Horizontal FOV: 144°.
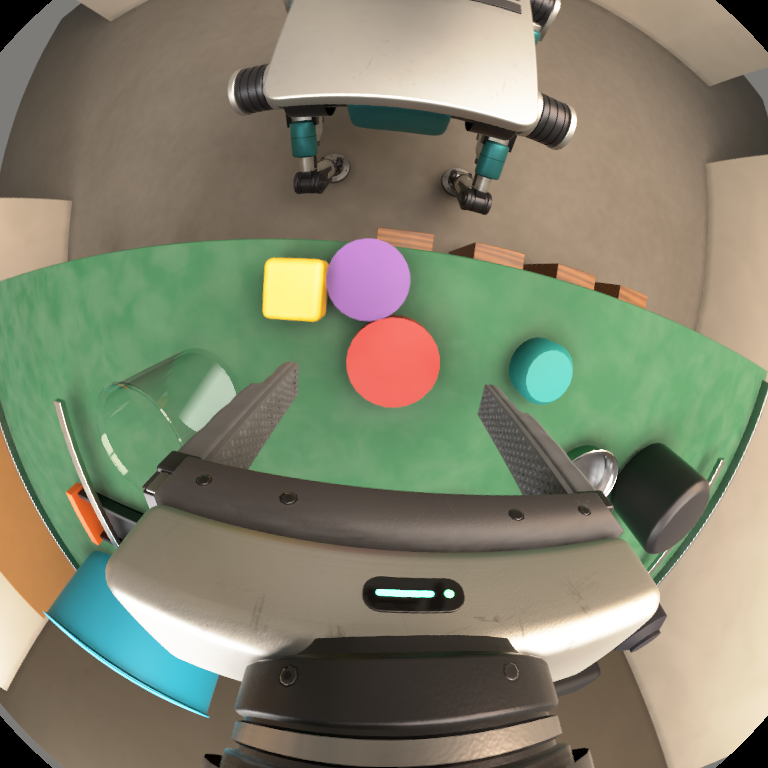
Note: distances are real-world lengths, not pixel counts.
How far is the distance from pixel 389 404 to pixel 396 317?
0.221ft

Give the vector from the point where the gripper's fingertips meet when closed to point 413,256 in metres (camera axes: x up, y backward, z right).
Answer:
(0.100, -0.007, 0.017)

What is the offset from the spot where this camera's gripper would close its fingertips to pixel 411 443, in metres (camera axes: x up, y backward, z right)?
(-0.050, -0.062, 0.020)

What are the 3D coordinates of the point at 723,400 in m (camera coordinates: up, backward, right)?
(-0.025, -0.254, 0.513)

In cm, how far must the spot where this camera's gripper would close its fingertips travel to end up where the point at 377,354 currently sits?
3.1

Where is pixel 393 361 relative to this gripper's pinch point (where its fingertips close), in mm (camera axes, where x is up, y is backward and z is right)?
(20, -17, 2)

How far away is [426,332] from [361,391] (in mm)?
66

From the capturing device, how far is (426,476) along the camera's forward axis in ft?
0.929

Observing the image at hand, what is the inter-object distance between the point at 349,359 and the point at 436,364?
6.5cm

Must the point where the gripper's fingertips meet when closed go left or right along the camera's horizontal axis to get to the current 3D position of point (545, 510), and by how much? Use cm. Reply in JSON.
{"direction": "right", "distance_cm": 4.0}

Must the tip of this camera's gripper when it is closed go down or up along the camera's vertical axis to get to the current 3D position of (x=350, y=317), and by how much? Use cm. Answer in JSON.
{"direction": "up", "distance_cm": 5.5}

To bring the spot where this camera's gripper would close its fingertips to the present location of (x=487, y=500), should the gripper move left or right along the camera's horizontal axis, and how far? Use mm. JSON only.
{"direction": "right", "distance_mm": 23}

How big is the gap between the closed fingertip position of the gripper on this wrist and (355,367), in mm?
36

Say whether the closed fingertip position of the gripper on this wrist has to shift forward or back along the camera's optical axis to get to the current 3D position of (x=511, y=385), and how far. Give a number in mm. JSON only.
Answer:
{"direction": "forward", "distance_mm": 42}

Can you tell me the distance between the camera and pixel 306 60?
22.2 centimetres

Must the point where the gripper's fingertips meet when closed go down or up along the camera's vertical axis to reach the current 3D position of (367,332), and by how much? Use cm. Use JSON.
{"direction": "up", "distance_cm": 4.1}

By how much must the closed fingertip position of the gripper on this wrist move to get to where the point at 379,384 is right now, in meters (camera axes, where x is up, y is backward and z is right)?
(0.003, -0.024, -0.008)

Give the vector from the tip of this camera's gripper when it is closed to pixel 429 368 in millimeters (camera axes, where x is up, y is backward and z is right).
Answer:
(15, -19, 29)

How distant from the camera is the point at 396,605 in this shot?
44mm

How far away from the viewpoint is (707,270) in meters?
0.786
